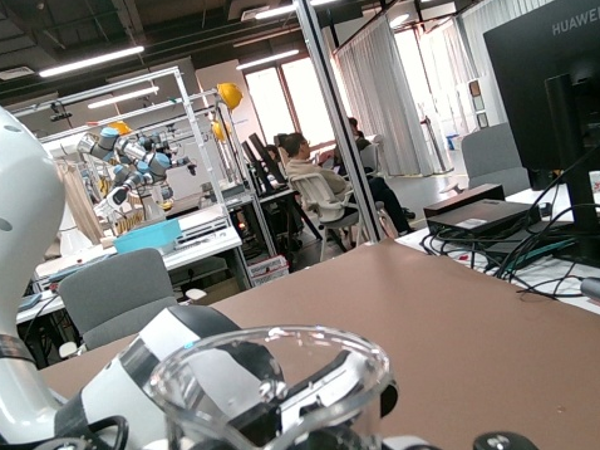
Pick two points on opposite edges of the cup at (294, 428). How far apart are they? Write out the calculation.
True size ≈ 4.6 cm
Edge pixels: (168, 428), (378, 428)
Apparent size = 378 - 168 = 210 px
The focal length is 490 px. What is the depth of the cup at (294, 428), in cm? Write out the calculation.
Depth = focal length * true size / apparent size = 490 * 4.6 / 210 = 10.7 cm
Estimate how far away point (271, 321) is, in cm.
105.3
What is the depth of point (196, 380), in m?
0.118
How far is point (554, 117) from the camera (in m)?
0.836
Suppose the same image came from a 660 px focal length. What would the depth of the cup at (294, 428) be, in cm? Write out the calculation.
Depth = focal length * true size / apparent size = 660 * 4.6 / 210 = 14.5 cm
